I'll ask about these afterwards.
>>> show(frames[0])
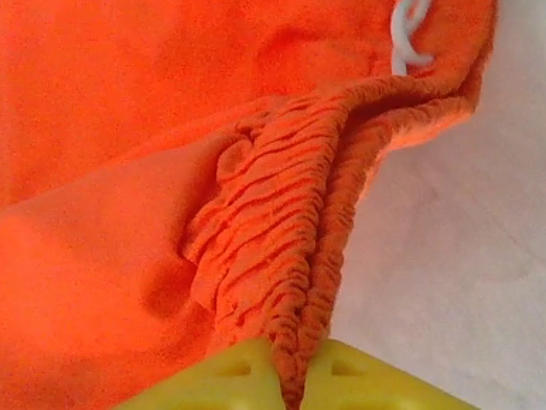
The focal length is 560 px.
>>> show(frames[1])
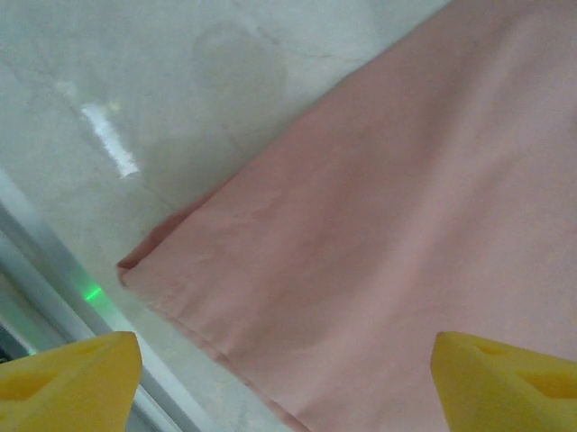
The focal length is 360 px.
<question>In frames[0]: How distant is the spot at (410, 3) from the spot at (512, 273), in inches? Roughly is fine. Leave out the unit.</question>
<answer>5</answer>
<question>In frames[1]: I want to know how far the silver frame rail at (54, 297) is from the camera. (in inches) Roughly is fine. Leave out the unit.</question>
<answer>5</answer>
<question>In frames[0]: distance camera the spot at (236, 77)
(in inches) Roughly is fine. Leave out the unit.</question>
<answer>13</answer>
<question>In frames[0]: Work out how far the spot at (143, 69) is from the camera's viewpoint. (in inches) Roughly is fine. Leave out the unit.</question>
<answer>14</answer>
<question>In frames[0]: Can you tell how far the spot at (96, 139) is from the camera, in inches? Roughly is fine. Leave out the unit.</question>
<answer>16</answer>
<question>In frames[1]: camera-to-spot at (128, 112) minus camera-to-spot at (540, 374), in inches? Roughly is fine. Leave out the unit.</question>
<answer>2</answer>
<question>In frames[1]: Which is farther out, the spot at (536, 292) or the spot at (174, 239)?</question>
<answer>spot at (536, 292)</answer>
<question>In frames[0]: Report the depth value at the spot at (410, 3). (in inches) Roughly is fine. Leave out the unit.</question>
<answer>10</answer>
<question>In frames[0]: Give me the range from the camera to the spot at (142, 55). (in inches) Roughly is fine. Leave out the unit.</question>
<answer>14</answer>
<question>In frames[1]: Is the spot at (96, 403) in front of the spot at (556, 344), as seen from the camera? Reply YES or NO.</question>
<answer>YES</answer>
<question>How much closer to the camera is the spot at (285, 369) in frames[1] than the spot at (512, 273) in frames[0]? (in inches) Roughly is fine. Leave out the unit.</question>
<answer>4</answer>
